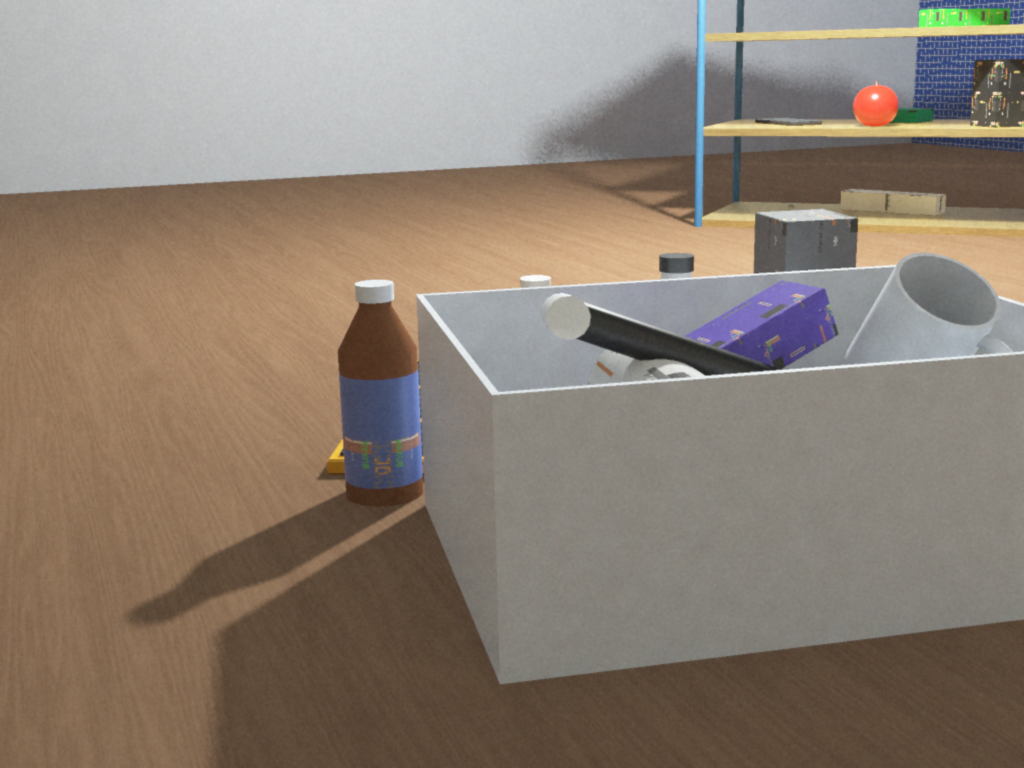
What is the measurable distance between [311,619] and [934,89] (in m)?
4.147

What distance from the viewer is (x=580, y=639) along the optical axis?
0.707 metres

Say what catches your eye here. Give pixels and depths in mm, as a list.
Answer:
- mug (921, 330): 766 mm

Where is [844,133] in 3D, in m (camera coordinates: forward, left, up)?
(2.362, -0.632, 0.476)

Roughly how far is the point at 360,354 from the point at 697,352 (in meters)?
0.284

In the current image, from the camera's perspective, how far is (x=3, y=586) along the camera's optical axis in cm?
85.2

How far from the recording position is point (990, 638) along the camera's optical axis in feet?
2.442

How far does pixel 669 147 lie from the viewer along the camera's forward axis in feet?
13.805

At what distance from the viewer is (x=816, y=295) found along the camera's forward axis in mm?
846

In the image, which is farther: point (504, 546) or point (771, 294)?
point (771, 294)

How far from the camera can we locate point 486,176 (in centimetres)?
366.6

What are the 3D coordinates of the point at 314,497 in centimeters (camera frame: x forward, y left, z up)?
(101.1, 16.1, -9.2)

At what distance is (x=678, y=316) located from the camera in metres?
0.989

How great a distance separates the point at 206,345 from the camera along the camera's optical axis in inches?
61.54

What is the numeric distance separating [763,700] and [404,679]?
0.202m

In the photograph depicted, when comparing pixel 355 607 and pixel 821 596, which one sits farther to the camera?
pixel 355 607

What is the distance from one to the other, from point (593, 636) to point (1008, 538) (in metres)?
0.262
